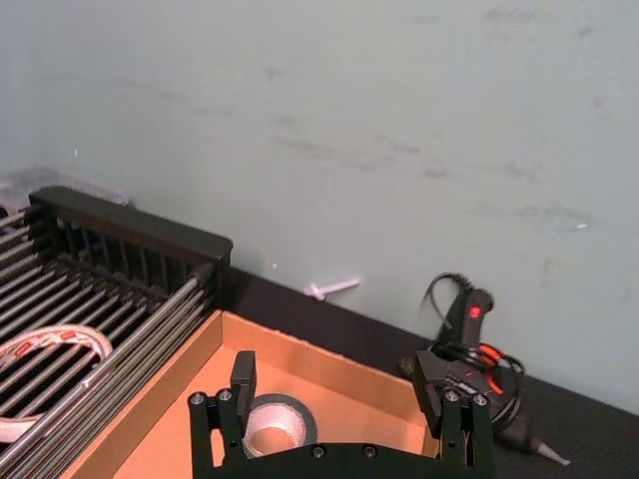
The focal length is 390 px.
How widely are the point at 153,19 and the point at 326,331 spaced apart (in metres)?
0.349

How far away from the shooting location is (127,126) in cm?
44.7

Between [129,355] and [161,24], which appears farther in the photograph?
[161,24]

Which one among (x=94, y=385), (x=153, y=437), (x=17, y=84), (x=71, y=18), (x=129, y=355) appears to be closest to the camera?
(x=94, y=385)

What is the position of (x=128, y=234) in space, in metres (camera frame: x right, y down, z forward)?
(-0.176, -0.010, 0.355)

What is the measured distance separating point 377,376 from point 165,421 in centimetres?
16.5

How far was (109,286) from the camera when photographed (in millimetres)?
391

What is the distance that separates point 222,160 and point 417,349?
281 millimetres

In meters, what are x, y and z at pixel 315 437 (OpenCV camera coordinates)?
(-0.005, 0.135, 0.275)

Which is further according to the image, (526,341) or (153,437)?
(526,341)

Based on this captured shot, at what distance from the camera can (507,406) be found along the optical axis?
0.975 feet

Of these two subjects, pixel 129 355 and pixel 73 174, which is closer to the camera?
pixel 129 355

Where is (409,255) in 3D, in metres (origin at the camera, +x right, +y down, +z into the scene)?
(0.085, 0.010, 0.380)

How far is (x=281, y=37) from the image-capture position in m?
0.336

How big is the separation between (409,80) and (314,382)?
0.264m

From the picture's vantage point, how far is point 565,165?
0.297m

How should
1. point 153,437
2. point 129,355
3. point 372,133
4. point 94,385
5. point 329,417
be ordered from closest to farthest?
point 94,385 → point 129,355 → point 153,437 → point 329,417 → point 372,133

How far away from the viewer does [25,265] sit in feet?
1.255

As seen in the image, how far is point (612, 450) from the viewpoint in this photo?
12.72 inches

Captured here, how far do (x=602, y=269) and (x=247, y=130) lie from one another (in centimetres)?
34.0

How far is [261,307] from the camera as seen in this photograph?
417mm

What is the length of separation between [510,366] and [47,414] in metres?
0.329

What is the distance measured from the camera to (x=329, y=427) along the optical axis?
0.307 metres
